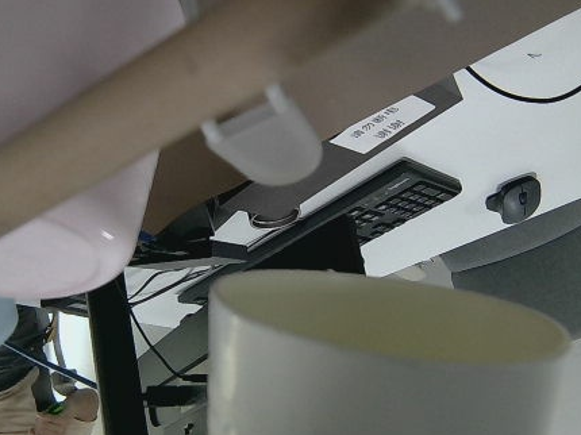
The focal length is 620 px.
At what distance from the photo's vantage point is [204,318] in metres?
0.644

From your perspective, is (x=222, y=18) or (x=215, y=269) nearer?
(x=222, y=18)

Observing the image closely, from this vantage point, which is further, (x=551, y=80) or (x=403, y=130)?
(x=551, y=80)

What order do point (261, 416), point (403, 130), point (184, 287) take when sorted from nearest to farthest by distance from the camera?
1. point (261, 416)
2. point (403, 130)
3. point (184, 287)

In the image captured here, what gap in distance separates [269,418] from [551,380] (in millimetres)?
56

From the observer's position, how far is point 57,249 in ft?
0.477

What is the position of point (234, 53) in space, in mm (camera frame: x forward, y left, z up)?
(83, 7, 22)

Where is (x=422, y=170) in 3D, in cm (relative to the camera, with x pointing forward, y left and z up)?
(75.9, -16.0, 5.7)

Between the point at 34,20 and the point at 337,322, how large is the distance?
10.0 cm

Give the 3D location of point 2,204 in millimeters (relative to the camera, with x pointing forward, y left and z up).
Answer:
(101, 46, 2)

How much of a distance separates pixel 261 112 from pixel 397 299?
0.059m

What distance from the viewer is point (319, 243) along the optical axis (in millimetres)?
522

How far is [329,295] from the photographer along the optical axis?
0.162m

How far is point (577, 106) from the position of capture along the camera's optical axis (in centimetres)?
71.9

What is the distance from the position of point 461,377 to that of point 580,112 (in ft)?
2.385

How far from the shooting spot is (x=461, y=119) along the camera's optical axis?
2.248ft

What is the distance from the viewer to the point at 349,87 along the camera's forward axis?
399 mm

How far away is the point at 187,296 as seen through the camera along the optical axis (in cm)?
97.1

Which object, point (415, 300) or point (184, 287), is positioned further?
point (184, 287)

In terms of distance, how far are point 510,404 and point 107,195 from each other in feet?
0.311

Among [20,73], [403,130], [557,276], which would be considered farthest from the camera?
[557,276]

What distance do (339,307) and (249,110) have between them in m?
0.054

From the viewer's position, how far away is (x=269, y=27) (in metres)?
0.081
